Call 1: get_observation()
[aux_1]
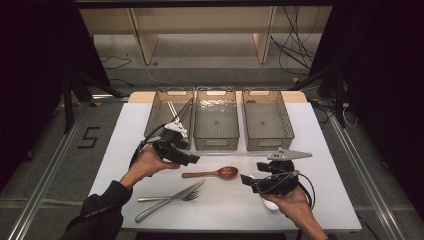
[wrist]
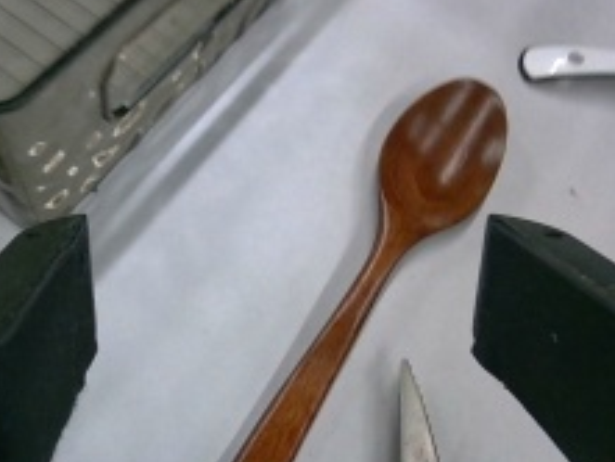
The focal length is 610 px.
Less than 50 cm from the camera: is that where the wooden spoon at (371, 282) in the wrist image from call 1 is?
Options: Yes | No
Yes

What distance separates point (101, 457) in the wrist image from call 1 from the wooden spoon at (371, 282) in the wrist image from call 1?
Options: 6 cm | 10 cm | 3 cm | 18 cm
10 cm

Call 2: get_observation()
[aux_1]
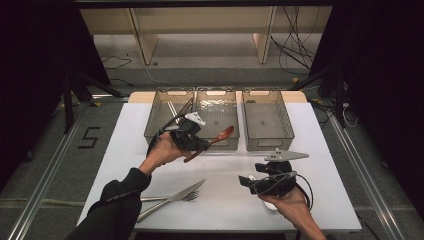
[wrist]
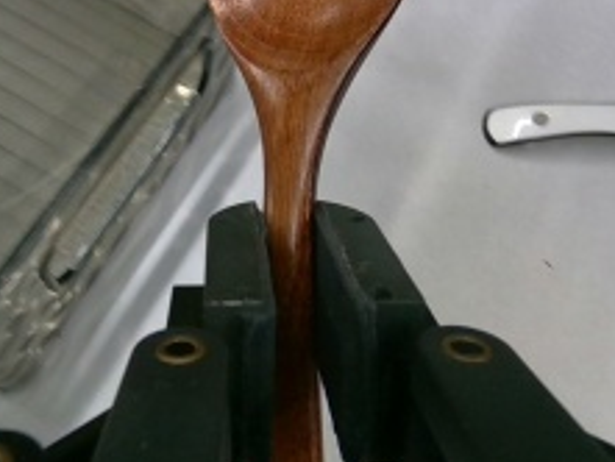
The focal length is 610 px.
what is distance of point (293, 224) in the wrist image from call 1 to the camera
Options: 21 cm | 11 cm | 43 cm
21 cm

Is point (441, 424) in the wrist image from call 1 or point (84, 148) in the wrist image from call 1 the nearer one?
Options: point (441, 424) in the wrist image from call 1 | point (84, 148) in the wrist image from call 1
point (84, 148) in the wrist image from call 1

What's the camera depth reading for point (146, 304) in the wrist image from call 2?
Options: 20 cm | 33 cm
20 cm

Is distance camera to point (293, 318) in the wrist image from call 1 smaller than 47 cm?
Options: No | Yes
Yes

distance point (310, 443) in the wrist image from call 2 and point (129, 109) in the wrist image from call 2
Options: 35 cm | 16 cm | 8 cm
16 cm

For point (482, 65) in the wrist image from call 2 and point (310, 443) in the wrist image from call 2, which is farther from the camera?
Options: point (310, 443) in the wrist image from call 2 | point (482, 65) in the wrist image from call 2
point (482, 65) in the wrist image from call 2

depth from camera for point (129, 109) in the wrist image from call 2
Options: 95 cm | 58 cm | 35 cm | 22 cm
22 cm

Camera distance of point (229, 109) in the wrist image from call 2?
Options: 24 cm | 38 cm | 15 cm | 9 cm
24 cm

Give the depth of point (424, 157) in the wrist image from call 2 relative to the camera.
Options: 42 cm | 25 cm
25 cm

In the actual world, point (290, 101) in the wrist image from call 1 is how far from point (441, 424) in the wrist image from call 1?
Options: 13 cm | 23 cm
13 cm

